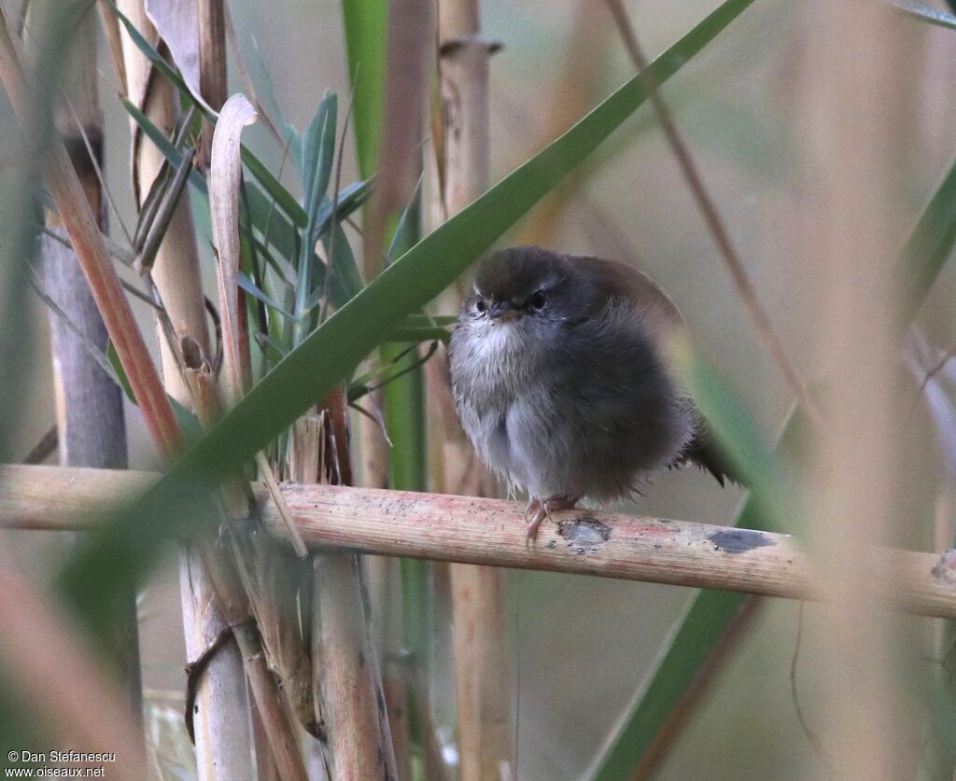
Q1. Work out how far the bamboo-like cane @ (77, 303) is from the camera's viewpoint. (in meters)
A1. 0.399

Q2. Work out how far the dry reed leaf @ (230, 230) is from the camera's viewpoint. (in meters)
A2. 0.324

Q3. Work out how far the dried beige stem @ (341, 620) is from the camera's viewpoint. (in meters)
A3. 0.344

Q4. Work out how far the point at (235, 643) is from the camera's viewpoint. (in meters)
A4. 0.345

